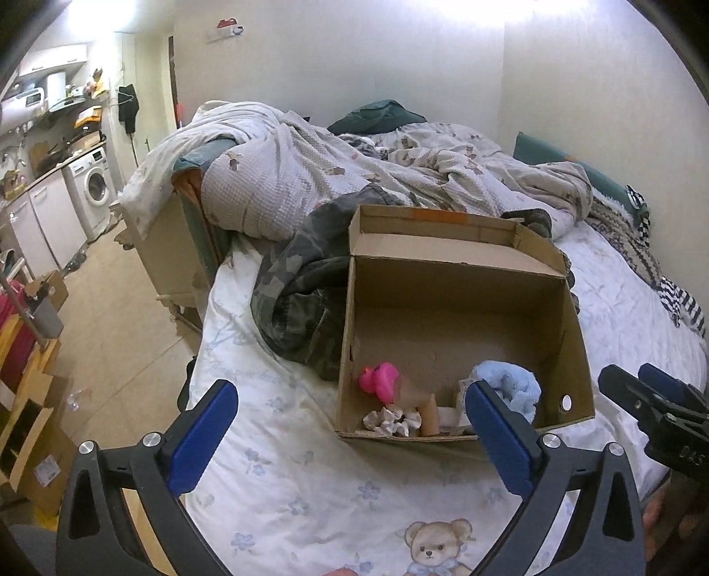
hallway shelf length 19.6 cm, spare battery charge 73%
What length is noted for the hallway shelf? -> 19.6 cm
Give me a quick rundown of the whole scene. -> An open cardboard box holding a few small items sits on a bed with a floral sheet, with rumpled bedding and a camouflage garment piled behind it. A kitchen area with a front-loading washer is visible at the back left. Dark gripper arms with blue pads reach in from the bottom and right edges.
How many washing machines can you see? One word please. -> One
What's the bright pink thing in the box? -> It's a small, rounded pink object that looks like a rubber or plastic toy.
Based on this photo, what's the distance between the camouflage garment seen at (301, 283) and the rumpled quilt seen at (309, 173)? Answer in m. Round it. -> 0.33 metres
